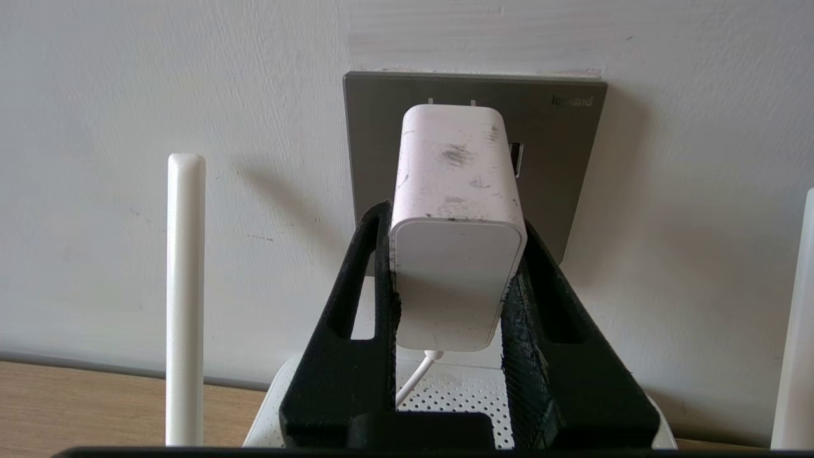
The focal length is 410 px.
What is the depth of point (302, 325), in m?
0.21
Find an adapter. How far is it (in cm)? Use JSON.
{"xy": [455, 235], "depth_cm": 9.1}
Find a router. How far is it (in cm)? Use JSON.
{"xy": [445, 401], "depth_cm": 19.9}
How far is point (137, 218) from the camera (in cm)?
18.9
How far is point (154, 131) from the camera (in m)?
0.16
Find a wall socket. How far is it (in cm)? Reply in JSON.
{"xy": [559, 159], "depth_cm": 13.7}
